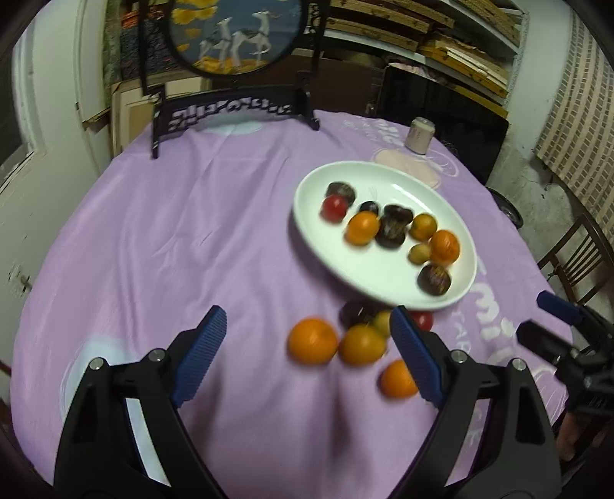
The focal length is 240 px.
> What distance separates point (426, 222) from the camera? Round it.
28 cm
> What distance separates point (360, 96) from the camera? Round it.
104 cm
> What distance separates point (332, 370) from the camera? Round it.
18 cm
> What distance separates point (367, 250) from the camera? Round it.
27 cm
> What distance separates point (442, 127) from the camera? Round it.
108 cm
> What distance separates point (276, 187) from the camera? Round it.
33 cm
